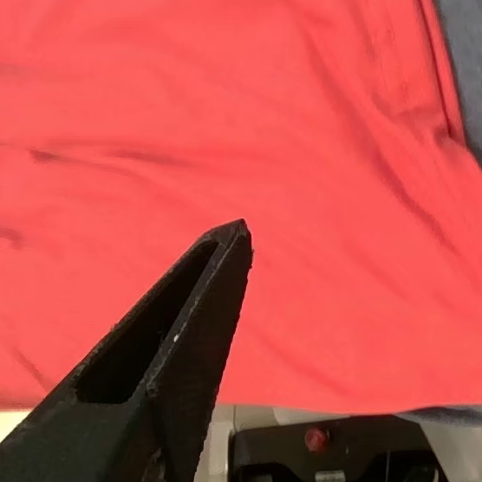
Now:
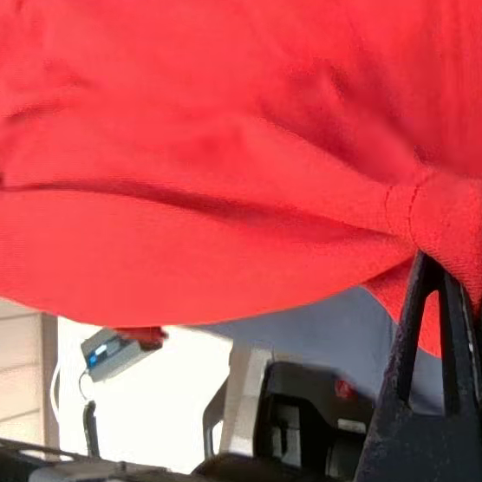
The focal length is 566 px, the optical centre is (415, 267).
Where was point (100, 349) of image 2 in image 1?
hidden
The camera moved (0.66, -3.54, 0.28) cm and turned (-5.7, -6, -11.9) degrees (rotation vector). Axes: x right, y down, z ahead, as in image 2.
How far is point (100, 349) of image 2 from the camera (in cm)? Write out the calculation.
In image 1: hidden, so can't triangulate
Estimated depth ≈ 123.5 cm
